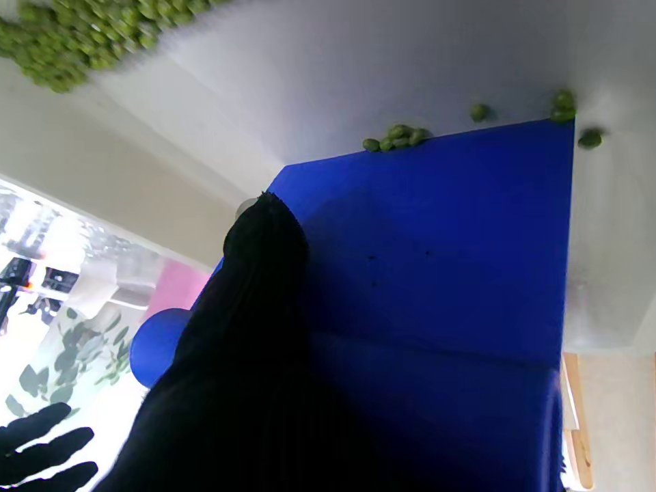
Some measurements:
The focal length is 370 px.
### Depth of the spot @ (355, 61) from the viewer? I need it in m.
0.111 m

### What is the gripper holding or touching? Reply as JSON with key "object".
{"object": "blue scoop-like tool"}

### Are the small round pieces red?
No, they are green.

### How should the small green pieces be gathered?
Slide a flat edge gently under them along the surface so they don't scatter or get crushed.

